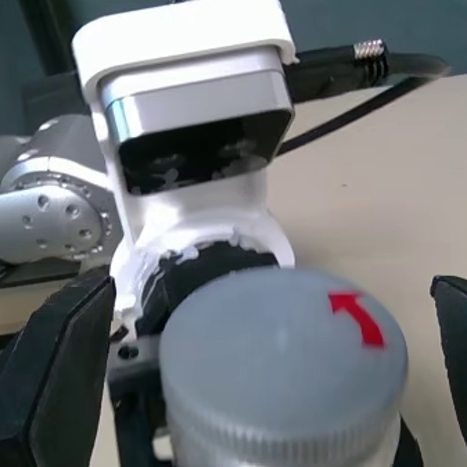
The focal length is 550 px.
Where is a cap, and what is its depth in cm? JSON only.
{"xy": [280, 340], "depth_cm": 10.7}
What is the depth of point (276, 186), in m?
0.526
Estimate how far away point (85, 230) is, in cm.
22.4
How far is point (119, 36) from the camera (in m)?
0.133
